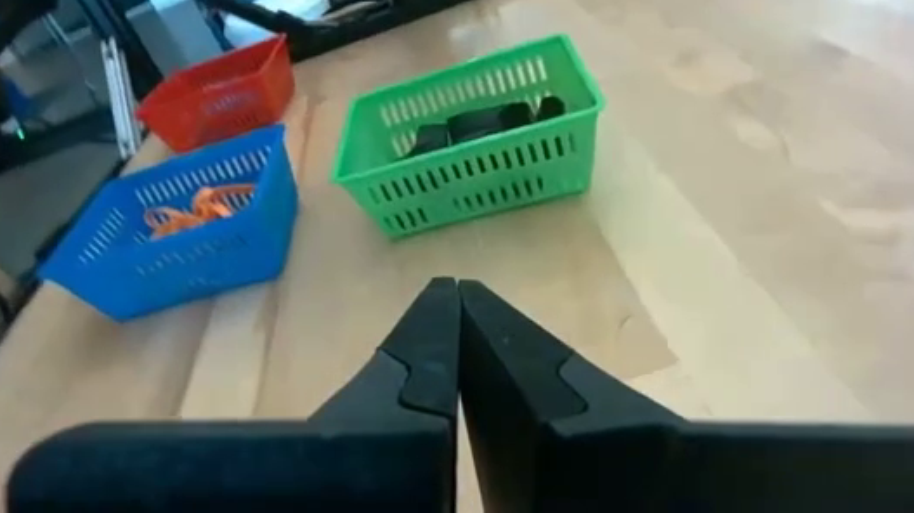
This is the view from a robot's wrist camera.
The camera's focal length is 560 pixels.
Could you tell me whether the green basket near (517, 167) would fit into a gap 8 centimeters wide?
no

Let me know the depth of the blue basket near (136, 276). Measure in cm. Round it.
34

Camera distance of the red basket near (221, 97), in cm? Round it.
55

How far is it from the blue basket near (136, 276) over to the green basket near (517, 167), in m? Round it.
0.24

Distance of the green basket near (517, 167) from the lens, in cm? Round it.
31

